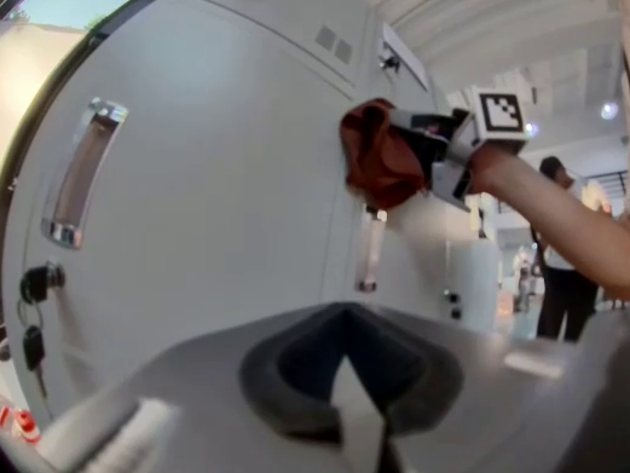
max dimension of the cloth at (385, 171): 13 cm.
